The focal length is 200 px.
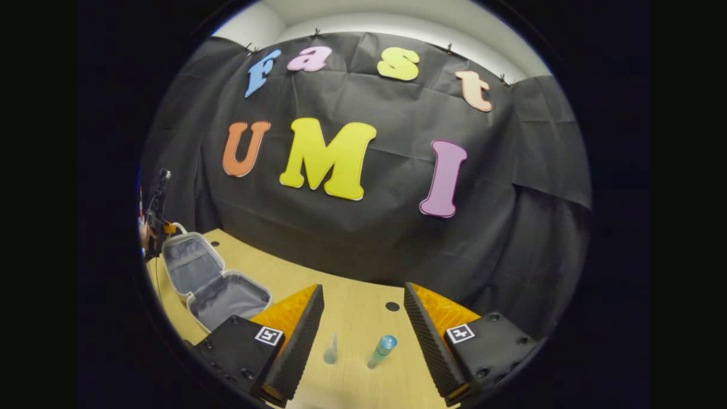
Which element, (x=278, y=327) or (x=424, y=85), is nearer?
(x=278, y=327)

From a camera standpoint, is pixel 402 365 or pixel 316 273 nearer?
pixel 402 365

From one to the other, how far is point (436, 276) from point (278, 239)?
0.722m

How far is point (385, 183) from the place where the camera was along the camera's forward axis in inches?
28.51

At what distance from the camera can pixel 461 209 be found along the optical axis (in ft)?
2.348

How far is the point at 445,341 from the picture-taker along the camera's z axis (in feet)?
0.209

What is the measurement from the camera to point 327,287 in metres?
0.668

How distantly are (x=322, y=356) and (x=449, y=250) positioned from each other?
649 millimetres

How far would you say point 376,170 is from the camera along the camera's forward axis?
72.3 centimetres

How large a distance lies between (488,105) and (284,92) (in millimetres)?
932

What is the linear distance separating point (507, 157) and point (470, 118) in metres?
0.257

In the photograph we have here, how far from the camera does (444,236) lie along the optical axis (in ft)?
2.406

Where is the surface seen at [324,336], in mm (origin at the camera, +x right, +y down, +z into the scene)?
(-106, 404, 410)

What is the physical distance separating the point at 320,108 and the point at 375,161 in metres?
0.351

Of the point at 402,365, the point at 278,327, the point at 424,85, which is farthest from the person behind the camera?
the point at 424,85

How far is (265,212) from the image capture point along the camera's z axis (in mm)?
789

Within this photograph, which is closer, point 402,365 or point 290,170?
point 402,365

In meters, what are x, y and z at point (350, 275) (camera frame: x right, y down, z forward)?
(-0.056, 0.347, 0.796)

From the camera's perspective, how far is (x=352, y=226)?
2.465 ft

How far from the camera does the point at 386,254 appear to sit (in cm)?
76.3

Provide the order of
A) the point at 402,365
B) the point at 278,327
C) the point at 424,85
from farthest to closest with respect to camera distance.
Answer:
the point at 424,85, the point at 402,365, the point at 278,327

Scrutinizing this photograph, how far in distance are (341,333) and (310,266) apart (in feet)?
1.368

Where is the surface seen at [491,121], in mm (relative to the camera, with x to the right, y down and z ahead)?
(552, -428, 652)
